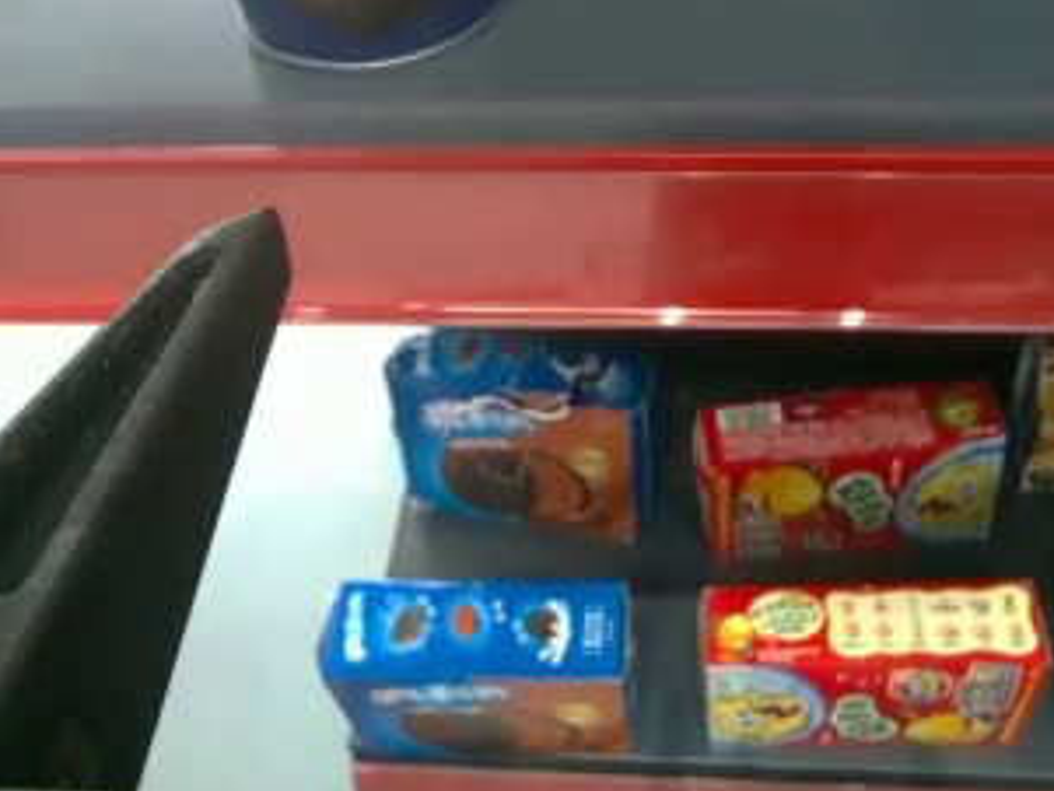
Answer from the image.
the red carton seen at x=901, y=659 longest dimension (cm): 14.7
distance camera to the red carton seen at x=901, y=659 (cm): 49.0
